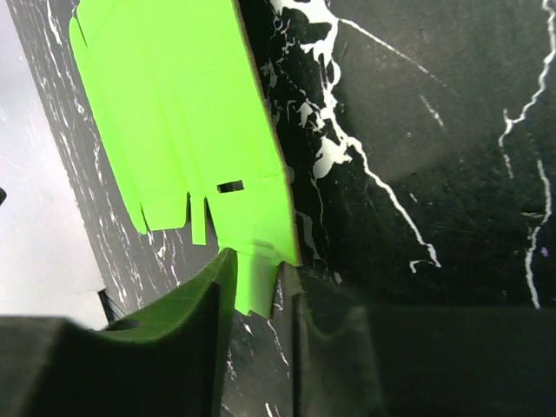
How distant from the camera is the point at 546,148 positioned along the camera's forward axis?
0.244 ft

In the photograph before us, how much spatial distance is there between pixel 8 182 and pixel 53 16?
341 mm

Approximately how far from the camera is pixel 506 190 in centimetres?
8.3

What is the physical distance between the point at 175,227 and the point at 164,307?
0.546 ft

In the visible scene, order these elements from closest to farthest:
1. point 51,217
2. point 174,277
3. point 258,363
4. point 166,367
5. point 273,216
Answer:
1. point 166,367
2. point 273,216
3. point 258,363
4. point 174,277
5. point 51,217

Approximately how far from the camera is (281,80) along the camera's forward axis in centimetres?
13.1

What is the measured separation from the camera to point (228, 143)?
0.152 metres

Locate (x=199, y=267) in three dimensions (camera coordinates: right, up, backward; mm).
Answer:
(-52, -39, -247)

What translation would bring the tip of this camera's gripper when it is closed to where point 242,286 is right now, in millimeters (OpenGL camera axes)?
(-8, -16, -23)

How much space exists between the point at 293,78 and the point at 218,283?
0.232 ft

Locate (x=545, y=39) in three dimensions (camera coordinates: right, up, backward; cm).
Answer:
(5.0, 3.1, -6.9)

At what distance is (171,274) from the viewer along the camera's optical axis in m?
0.304

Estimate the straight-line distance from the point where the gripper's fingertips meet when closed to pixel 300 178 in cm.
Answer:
3.6

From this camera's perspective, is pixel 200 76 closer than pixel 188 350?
No

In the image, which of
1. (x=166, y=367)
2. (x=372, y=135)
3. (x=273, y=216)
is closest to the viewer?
(x=166, y=367)

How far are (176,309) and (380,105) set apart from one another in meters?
0.074

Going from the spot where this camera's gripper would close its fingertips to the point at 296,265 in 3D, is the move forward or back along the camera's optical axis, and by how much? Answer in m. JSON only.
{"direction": "back", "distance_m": 0.020}

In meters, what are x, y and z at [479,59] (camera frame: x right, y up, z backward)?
(0.043, 0.032, -0.079)

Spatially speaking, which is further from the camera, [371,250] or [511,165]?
[371,250]

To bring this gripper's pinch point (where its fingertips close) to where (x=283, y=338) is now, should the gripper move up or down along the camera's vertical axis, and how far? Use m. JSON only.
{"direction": "down", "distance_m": 0.045}

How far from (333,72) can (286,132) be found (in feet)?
0.103

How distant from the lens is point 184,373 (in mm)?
68

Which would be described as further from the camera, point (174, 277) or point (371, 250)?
point (174, 277)

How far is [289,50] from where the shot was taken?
0.123 metres

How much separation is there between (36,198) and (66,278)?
14.3cm

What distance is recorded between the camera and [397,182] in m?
0.105

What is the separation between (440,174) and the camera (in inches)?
3.71
